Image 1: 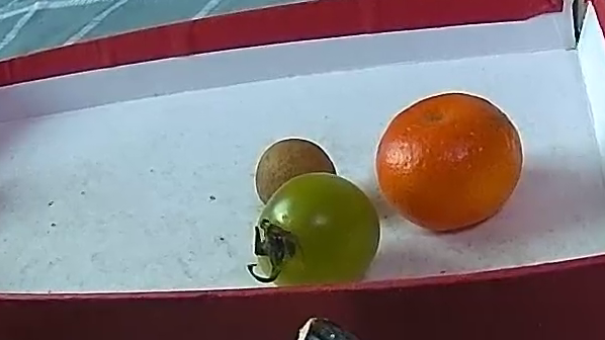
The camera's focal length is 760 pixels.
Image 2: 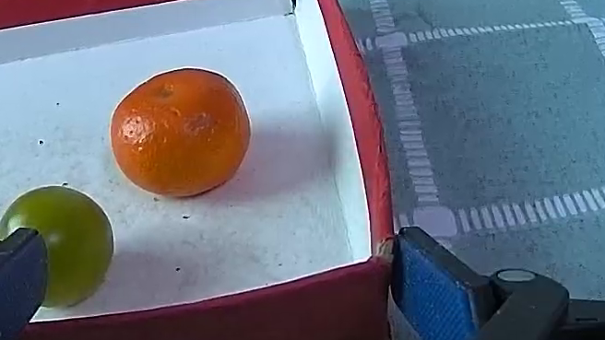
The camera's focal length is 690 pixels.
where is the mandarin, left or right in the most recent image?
Left

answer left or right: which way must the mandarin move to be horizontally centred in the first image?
Left

